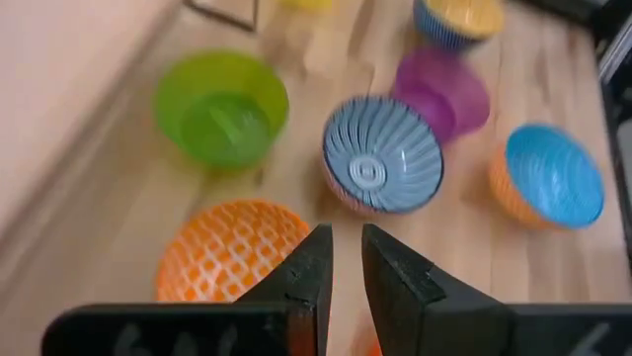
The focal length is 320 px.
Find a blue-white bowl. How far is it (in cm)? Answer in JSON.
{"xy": [382, 162], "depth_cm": 34.4}
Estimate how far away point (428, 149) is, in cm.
32.1
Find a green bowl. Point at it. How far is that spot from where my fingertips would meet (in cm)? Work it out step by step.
Where the fingertips would meet: pixel (348, 237), depth ~ 11.0 cm
Green bowl: pixel (220, 99), depth ~ 34.2 cm
Forward = object depth - fingertip depth = 34.2 - 11.0 = 23.2 cm
Right of the fingertips ~ -11.5 cm
Down from the fingertips ~ -10.6 cm
Straight-line distance = sqrt(forward**2 + right**2 + down**2) = sqrt(23.2**2 + (-11.5)**2 + (-10.6)**2) = 28.0 cm
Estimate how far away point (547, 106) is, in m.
0.471
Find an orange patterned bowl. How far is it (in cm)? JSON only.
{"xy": [238, 240], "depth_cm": 25.4}
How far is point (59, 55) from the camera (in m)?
0.321
